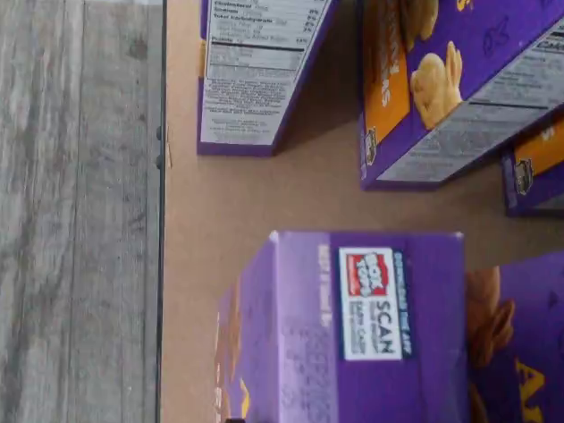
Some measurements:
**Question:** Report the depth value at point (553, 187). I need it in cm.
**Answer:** 30.7cm.

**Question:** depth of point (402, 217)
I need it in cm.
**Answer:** 34.3cm.

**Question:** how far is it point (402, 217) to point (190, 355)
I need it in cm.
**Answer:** 15.5cm.

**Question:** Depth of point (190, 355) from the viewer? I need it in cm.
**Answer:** 30.4cm.

